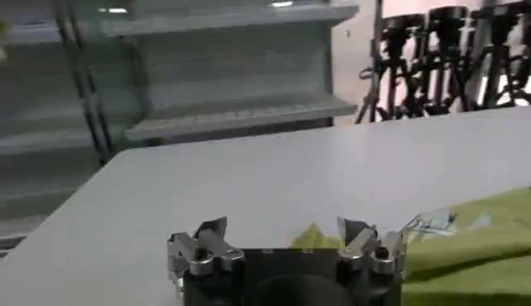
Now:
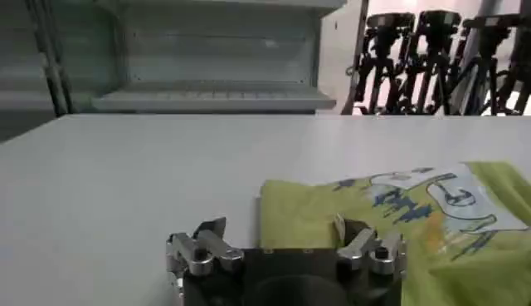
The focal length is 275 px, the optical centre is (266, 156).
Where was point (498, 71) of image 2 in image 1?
[511, 56]
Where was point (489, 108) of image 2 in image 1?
[506, 94]
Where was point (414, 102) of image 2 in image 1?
[431, 97]
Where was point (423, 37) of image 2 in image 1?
[433, 33]
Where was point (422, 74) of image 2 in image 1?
[436, 69]
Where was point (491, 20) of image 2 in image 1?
[500, 9]
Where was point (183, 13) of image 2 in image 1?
[198, 39]
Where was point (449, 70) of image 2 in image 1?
[461, 61]
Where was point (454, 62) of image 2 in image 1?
[465, 53]
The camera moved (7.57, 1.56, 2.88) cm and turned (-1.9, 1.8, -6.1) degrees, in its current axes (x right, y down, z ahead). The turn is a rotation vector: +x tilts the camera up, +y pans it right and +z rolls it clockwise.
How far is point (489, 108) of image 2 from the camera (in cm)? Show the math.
Same point in image 1: (506, 94)
Lens distortion: small
With the camera's turn undone = (506, 94) rotated by (1.9, -1.8, 6.1) degrees = (498, 111)
Parallax in x = 498 - 489 = 9 px, too small to triangulate
Estimated depth ≈ 130.3 cm
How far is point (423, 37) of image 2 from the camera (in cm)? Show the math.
Same point in image 1: (433, 33)
Lens distortion: small
With the camera's turn undone = (433, 33) rotated by (1.9, -1.8, 6.1) degrees = (436, 42)
Parallax in x = 436 - 423 = 13 px
Pixels from centre = 436 - 266 = 170 px
Depth = (focal length · move right - pixels from centre · move ahead) / parallax = (275 · 7.57 - 170 · 2.88) / 13 = (2081.75 - 489.6) / 13 = 1592.15 / 13 = 122.5 cm
